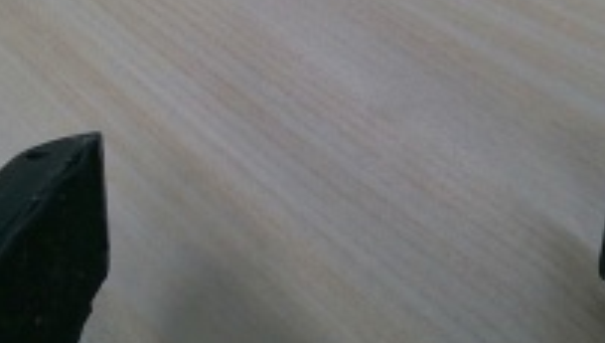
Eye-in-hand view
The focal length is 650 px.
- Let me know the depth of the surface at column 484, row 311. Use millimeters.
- The distance from the camera to the surface at column 484, row 311 is 108 millimeters.
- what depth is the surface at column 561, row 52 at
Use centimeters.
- The surface at column 561, row 52 is at a depth of 12.7 centimeters.
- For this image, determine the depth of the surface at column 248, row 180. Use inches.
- The distance from the camera to the surface at column 248, row 180 is 4.8 inches.
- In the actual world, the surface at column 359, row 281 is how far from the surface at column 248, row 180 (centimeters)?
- The actual distance between the surface at column 359, row 281 and the surface at column 248, row 180 is close to 2.8 centimeters.
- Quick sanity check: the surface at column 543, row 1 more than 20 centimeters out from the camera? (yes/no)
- No.
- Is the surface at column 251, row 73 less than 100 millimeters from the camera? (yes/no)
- No.
